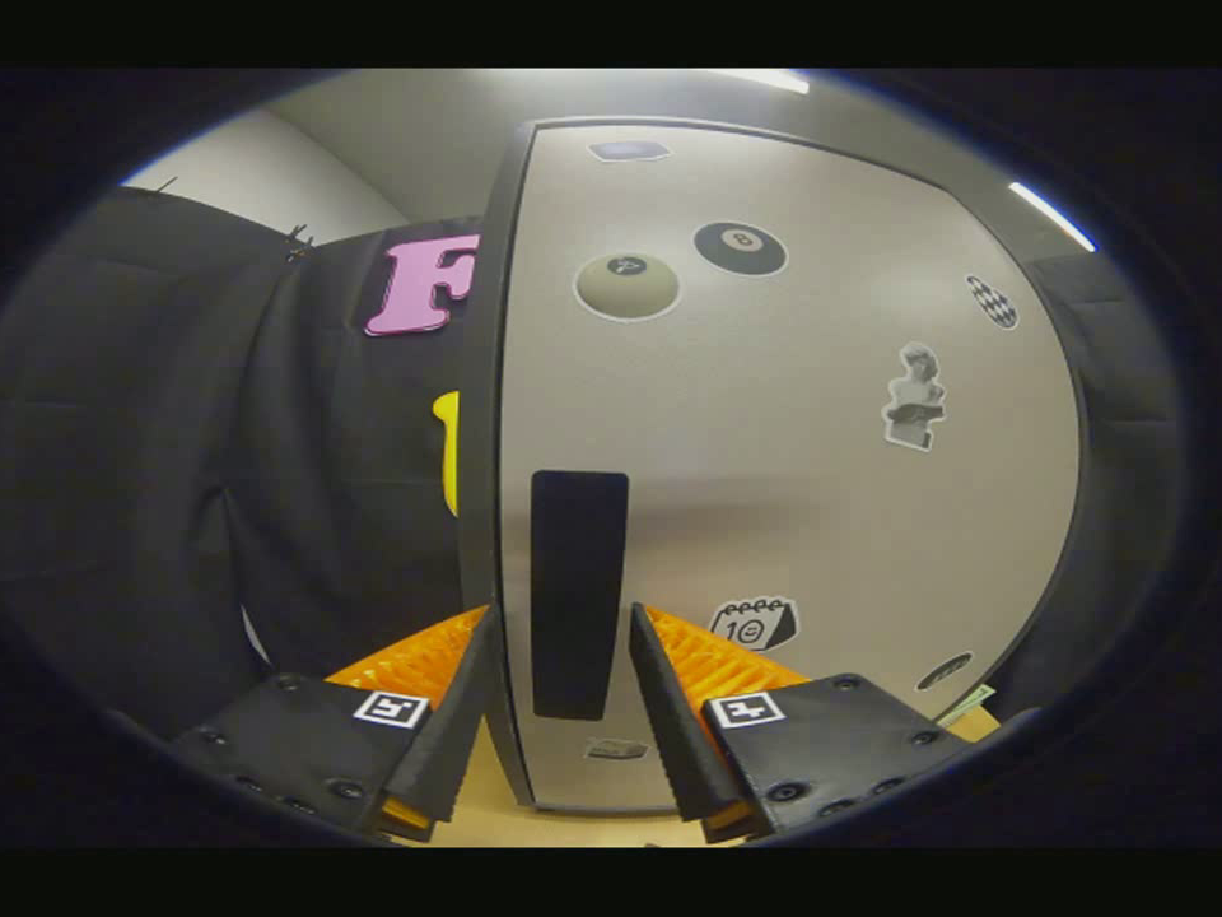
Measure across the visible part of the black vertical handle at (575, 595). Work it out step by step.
True span: about 3.8 cm
Edge pixels: (530, 593), (619, 597)
Span in the image = sqrt((619 - 530)^2 + (597 - 593)^2) = 89 px
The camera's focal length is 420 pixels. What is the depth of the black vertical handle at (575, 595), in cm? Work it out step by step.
Distance from the camera = focal length * true span / span in the image = 420 * 3.8 / 89 = 17.9 cm
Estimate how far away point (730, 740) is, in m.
0.07
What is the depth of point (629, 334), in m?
0.15
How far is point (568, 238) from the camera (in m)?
0.15
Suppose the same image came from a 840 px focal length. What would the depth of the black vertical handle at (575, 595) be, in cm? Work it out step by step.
Distance from the camera = focal length * true span / span in the image = 840 * 3.8 / 89 = 35.9 cm
